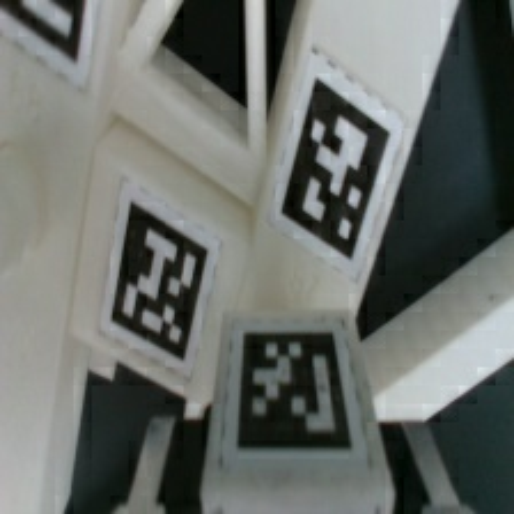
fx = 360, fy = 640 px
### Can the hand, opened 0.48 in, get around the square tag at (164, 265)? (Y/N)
N

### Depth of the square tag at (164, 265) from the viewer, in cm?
9.6 cm

